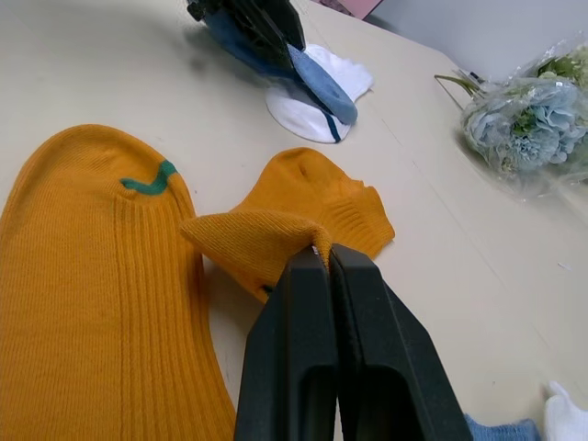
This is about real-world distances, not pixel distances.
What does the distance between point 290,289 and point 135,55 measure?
26.9 centimetres

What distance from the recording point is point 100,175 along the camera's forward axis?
0.170 m

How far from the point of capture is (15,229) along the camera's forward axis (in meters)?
0.139

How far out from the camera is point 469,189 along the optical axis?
37.5 cm

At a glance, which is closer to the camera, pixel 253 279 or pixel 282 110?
pixel 253 279

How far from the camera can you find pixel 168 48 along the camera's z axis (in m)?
0.299

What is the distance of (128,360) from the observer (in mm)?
125

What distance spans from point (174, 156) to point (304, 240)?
142 mm

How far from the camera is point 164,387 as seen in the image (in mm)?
125

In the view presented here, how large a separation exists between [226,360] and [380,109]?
0.355 meters

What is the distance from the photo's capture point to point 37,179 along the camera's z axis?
0.156 m

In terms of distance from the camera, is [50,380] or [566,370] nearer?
[50,380]

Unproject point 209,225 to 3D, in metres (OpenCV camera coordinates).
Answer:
(-0.028, 0.002, 0.119)

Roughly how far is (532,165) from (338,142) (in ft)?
0.836

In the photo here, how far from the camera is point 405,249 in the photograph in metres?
0.257

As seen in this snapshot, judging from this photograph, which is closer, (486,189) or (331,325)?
(331,325)

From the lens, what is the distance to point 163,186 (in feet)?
0.603

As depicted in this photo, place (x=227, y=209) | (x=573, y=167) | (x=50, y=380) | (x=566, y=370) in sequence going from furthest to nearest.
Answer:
1. (x=573, y=167)
2. (x=566, y=370)
3. (x=227, y=209)
4. (x=50, y=380)

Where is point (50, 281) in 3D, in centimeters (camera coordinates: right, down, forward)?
(-8.9, 2.3, 13.1)

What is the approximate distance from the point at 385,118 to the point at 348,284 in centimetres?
36.8

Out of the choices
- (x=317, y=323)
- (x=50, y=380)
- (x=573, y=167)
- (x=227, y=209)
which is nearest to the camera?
(x=317, y=323)

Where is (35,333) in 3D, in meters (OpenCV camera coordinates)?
(-0.086, 0.038, 0.119)

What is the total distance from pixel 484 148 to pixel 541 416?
0.986 feet
